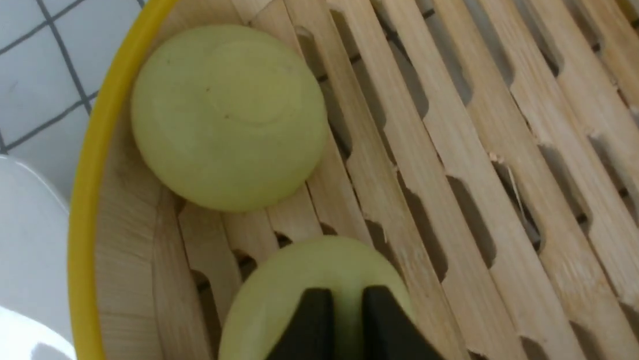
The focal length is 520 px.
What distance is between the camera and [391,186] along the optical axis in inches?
6.67

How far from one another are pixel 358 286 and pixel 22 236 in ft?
0.52

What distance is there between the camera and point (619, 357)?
0.465 feet

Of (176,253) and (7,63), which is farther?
(7,63)

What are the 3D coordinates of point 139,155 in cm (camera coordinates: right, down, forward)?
(-5.4, -0.7, 15.7)

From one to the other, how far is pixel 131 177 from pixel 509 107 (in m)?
0.12

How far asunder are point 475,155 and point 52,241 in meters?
0.16

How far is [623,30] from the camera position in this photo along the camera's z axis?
0.17m

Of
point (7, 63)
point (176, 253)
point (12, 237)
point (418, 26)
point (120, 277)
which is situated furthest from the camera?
point (7, 63)

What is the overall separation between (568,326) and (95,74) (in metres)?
0.21

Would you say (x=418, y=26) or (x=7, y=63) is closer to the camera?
(x=418, y=26)

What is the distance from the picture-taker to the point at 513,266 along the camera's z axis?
0.15 meters

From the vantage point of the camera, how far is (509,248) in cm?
15.7

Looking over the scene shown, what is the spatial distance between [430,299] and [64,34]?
20.8 centimetres

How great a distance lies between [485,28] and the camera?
185 millimetres

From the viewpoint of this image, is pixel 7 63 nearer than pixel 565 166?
No

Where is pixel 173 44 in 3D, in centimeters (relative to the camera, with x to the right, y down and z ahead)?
(-4.2, -3.9, 15.3)

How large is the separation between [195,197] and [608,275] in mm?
122

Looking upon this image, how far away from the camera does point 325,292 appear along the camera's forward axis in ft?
0.37

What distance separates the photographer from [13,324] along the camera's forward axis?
19.8cm

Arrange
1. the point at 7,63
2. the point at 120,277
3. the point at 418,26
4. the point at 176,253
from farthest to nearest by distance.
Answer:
the point at 7,63 → the point at 418,26 → the point at 176,253 → the point at 120,277

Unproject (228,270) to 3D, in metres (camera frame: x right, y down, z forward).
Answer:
(-0.028, 0.028, 0.163)

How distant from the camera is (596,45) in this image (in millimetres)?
176
